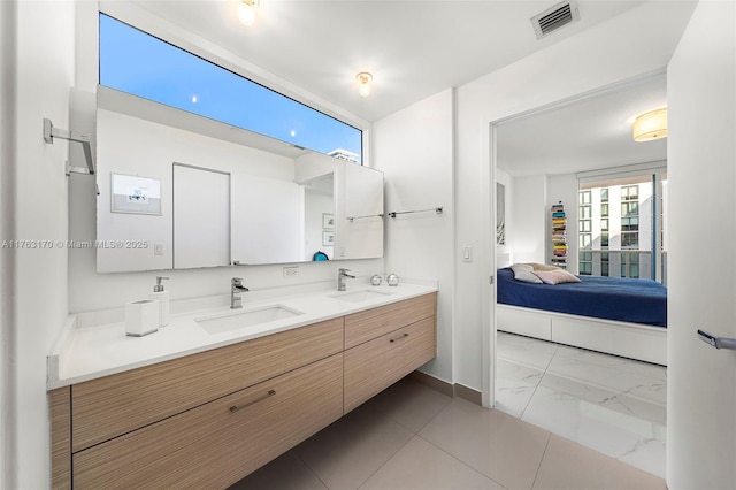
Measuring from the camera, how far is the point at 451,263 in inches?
82.5

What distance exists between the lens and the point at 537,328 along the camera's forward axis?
3.25m

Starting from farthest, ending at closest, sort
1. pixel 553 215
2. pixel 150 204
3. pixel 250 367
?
pixel 553 215 > pixel 150 204 > pixel 250 367

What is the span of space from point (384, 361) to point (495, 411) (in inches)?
36.3

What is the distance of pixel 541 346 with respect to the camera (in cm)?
306

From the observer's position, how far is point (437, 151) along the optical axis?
2.15 m

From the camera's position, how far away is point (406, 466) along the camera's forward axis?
1.45m

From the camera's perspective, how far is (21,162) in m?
0.54

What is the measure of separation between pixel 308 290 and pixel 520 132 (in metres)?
3.04

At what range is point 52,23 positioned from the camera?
81 cm

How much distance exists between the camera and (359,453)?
5.05ft

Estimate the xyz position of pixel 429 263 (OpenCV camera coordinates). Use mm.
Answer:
(503, 155, 2232)

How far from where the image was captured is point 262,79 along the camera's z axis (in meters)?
1.87

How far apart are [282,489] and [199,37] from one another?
245 centimetres

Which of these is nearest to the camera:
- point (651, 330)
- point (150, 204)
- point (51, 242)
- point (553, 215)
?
point (51, 242)

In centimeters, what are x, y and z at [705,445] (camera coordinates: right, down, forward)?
(119, 70, 96)

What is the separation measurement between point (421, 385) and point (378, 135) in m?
2.26

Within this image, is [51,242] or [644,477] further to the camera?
[644,477]

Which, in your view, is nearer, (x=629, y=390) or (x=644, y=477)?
(x=644, y=477)

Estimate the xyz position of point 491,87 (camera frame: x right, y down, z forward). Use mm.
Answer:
(875, -1111, 1933)

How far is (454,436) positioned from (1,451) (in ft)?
6.12

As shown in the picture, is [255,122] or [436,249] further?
[436,249]

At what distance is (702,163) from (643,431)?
1.72 metres
